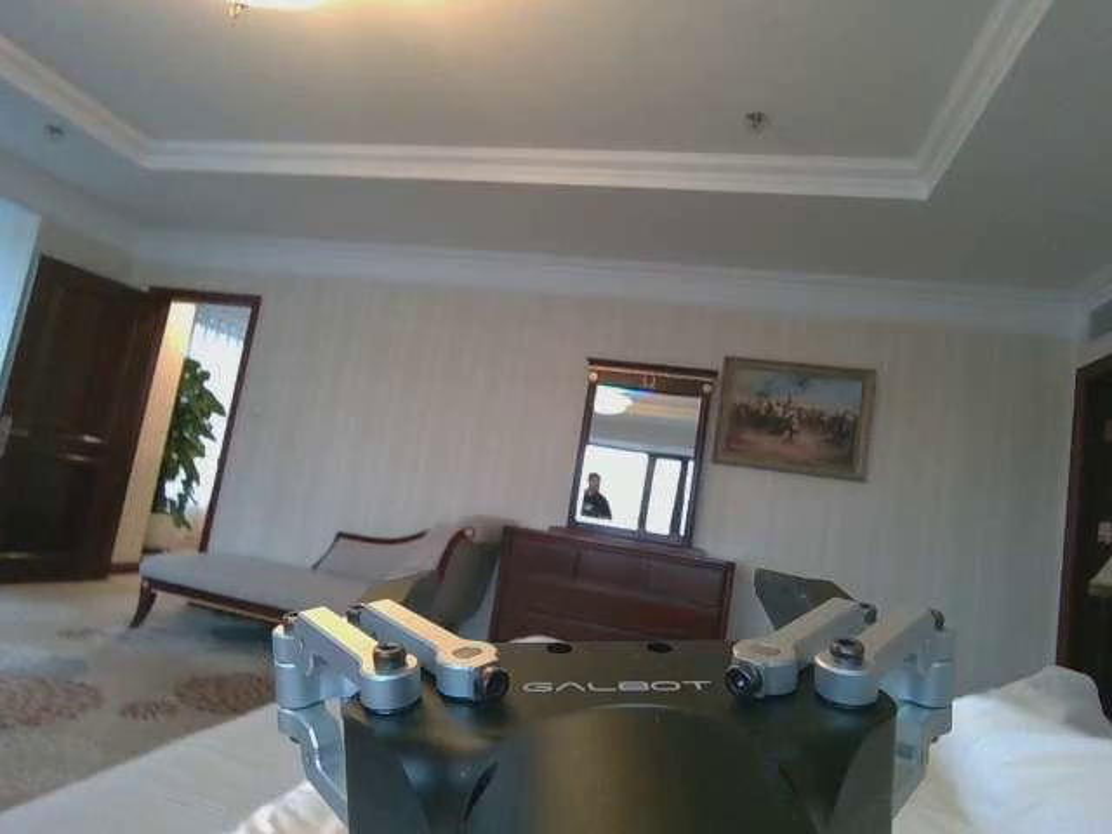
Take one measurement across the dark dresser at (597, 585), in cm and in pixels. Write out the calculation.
Actual size: about 113.2 cm
Opposite edges: (497, 583), (729, 588)
Size in pixels = sqrt((729 - 497)^2 + (588 - 583)^2) = 232 px
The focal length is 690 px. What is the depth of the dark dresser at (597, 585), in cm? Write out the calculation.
Distance from the camera = focal length * actual size / size in pixels = 690 * 113.2 / 232 = 336.7 cm
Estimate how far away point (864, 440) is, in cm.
358.0
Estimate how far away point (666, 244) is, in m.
3.61
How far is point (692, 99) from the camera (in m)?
2.58
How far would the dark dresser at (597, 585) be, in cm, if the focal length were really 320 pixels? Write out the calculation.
Distance from the camera = focal length * actual size / size in pixels = 320 * 113.2 / 232 = 156.1 cm
